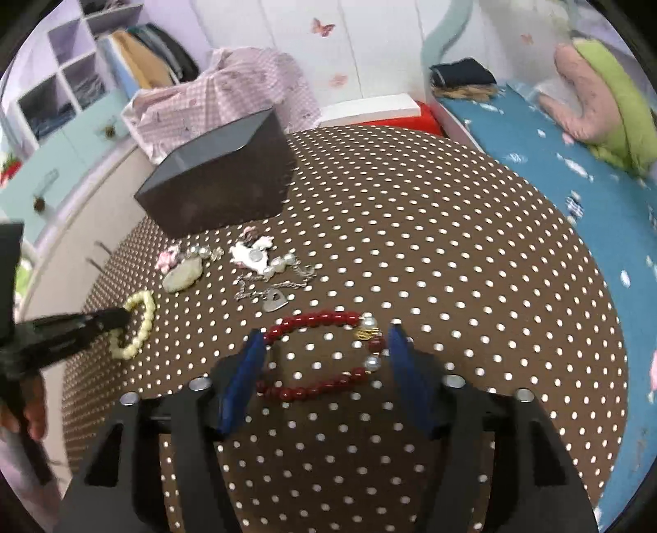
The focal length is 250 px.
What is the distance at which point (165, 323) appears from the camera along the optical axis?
17.6 centimetres

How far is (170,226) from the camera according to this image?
23.2cm

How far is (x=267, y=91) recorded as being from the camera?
0.841 metres

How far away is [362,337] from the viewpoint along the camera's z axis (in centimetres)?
12.8

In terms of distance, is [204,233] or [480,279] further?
[204,233]

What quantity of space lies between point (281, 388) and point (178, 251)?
0.173 metres

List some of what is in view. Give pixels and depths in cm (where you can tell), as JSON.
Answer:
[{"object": "heart tag", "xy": [275, 301], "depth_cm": 15.7}, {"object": "bed", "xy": [575, 172]}, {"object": "red bead bracelet", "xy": [320, 357]}]

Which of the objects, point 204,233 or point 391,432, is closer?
point 391,432

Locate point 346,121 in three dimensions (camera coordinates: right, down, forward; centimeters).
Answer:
(11.5, -75.7, 110.5)

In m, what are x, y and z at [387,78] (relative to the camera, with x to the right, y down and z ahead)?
(0.366, -1.119, 1.114)

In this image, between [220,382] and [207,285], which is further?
[207,285]

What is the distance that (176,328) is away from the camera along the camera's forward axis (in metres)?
0.168

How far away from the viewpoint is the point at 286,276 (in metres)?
0.167

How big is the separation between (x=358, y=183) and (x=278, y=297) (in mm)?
118

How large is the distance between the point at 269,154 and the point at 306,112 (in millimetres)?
1127

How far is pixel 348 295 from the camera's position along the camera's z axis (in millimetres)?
145

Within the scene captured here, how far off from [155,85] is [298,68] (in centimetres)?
73.8

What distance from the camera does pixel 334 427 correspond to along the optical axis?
0.344ft
